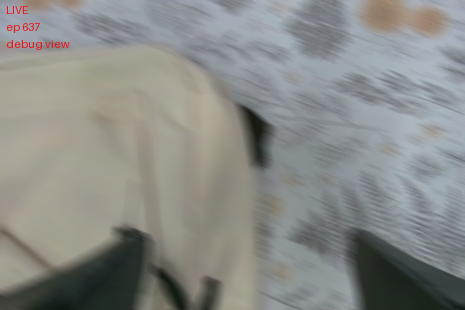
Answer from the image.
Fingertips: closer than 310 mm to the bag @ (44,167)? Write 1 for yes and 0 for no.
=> 1
